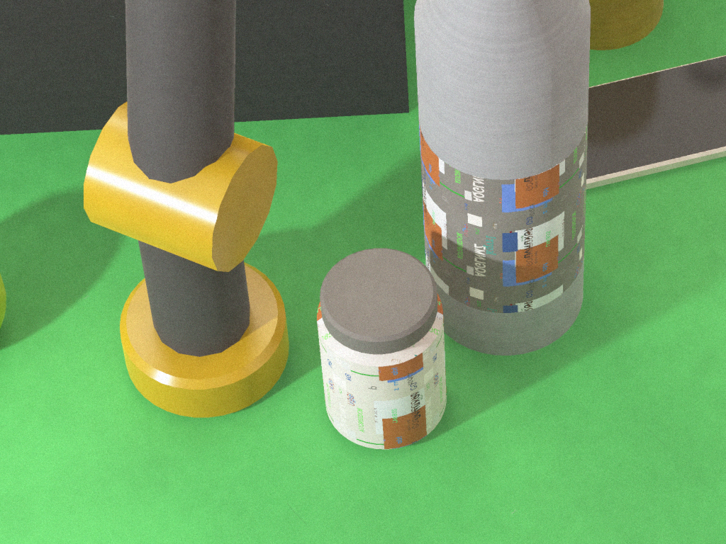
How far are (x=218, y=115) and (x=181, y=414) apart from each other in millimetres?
214

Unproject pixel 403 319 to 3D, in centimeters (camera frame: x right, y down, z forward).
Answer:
(2.1, 2.4, 143.2)

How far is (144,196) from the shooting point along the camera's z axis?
1.403 m

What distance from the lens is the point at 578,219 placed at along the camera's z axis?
1.482 metres

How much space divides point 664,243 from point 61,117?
364mm

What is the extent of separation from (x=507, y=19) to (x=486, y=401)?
0.264m

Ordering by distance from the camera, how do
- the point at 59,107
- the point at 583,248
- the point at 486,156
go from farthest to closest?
the point at 59,107, the point at 583,248, the point at 486,156

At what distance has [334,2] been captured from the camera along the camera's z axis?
1574 millimetres

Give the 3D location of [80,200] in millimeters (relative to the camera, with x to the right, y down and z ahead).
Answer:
(-165, -42, 1623)

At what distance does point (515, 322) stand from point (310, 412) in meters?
0.123

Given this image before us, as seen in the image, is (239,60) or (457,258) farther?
(239,60)

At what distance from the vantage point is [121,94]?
5.351 feet

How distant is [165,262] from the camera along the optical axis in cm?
144.5

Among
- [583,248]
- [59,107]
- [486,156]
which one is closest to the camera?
[486,156]

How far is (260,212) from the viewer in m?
1.442

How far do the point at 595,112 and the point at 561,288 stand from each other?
0.534 feet

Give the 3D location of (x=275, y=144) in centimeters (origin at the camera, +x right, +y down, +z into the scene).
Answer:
(-5.2, -7.5, 164.2)

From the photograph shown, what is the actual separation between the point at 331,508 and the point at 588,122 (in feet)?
0.979

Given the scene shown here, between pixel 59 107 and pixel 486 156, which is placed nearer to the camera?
pixel 486 156

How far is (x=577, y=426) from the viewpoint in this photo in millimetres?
1511

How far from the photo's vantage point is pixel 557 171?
1428 mm

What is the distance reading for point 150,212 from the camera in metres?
1.404

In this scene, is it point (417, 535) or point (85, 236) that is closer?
point (417, 535)
